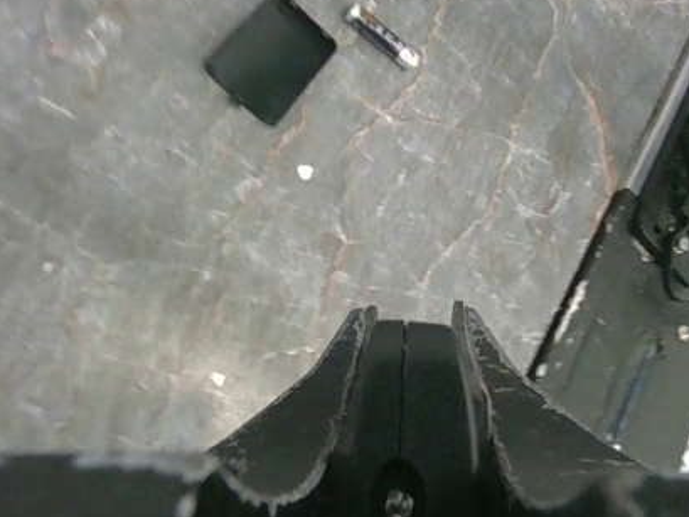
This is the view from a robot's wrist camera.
**Is the point at column 583, row 34 more in the foreground than the point at column 48, row 197? Write 1 for yes and 0 for no.**
0

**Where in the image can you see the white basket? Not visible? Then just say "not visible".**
not visible

